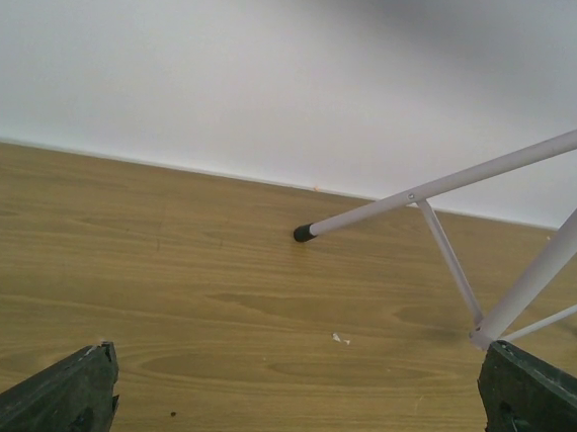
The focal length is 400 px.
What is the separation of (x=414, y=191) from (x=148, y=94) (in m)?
0.340

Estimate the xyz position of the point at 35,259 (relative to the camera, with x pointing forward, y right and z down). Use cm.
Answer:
(34.3, -21.9, 3.8)

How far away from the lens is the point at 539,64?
543mm

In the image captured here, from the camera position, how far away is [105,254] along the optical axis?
371 mm

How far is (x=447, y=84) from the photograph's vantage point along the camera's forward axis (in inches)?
21.33

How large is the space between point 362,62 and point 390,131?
0.110m

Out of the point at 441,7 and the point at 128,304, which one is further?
the point at 441,7

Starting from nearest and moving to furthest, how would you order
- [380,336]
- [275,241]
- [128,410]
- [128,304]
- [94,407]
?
[94,407]
[128,410]
[128,304]
[380,336]
[275,241]

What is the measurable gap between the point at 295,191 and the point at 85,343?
1.107ft

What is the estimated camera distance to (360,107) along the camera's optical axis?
0.546 metres

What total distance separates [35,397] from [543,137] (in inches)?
28.49

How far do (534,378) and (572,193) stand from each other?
786 millimetres

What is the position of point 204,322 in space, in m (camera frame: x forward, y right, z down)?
(0.338, -0.071, 0.091)

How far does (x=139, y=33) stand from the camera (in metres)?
0.453

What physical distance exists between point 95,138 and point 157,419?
38.3 cm

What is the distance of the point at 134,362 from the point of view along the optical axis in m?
0.291

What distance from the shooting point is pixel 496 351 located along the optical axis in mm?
87

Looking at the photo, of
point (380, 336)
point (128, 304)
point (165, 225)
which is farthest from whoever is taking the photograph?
point (165, 225)

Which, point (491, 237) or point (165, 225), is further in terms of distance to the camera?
point (491, 237)

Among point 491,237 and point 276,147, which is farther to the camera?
point 491,237

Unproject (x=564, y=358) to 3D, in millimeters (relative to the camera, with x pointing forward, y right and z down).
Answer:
(427, 305, 158)

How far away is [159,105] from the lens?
504mm

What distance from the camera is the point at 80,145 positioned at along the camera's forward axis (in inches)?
20.50
